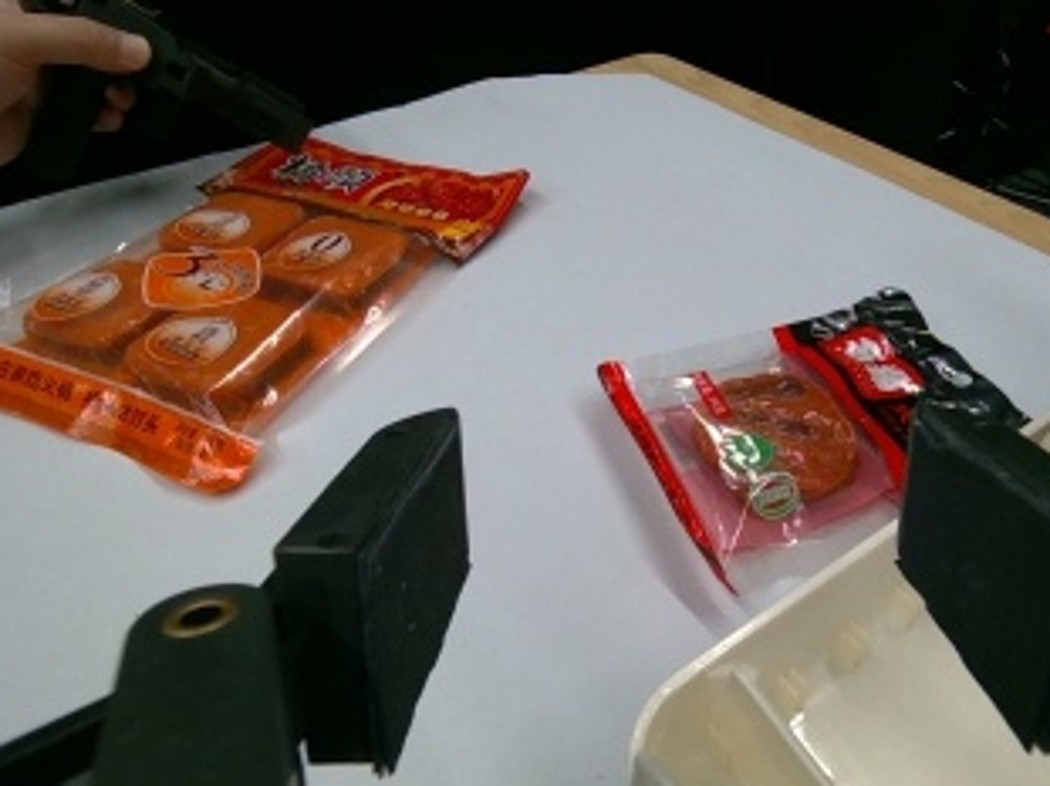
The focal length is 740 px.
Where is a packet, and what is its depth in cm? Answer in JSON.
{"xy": [153, 359], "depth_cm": 30.9}
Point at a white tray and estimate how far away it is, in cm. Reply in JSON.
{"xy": [832, 713], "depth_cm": 21.7}
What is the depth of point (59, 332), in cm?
32.1
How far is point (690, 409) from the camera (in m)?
0.288
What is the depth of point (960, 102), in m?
1.592
